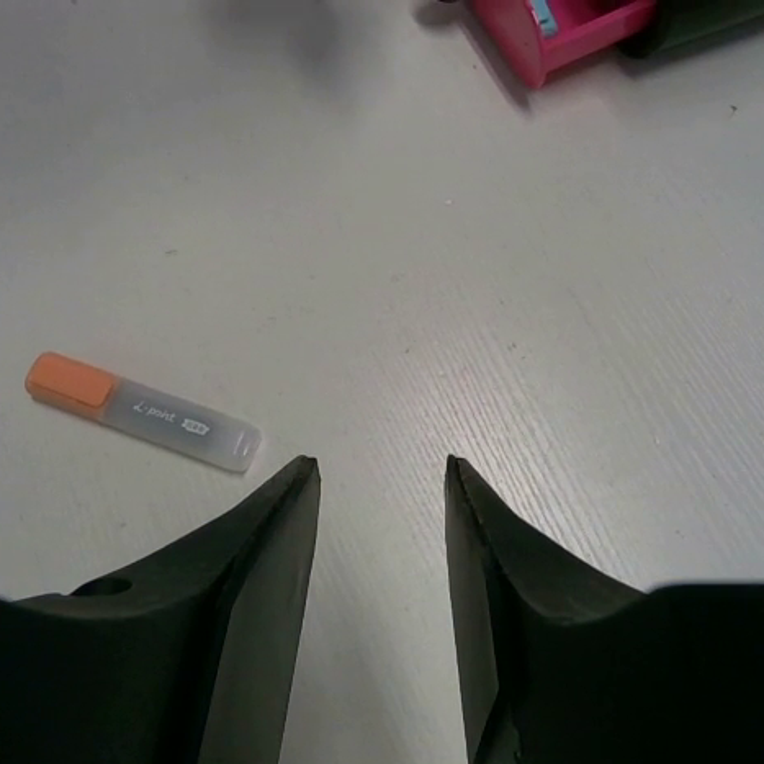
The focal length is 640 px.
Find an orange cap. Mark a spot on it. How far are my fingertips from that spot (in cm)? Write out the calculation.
Where the fingertips would meet: at (380, 473), depth: about 14.9 cm
Orange cap: at (64, 383), depth: about 30.2 cm
Forward = object depth - fingertip depth = 30.2 - 14.9 = 15.3 cm
Right of the fingertips: about -15.7 cm
Down from the fingertips: about -2.5 cm
Total distance = sqrt(forward^2 + right^2 + down^2) = sqrt(15.3^2 + (-15.7)^2 + (-2.5)^2) = 22.1 cm
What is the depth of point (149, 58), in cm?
38.5
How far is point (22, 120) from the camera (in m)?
0.371
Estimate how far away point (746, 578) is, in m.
0.289
